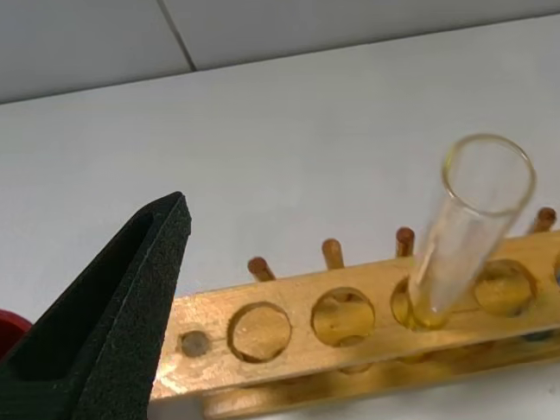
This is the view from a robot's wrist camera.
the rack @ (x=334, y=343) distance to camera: 8 inches
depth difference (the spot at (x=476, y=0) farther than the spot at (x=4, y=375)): 10 inches
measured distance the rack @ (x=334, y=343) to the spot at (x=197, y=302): 2 inches
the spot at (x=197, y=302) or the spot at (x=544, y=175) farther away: the spot at (x=544, y=175)
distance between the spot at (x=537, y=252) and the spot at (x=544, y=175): 5 inches
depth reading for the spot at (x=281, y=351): 8 inches
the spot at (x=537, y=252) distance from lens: 8 inches
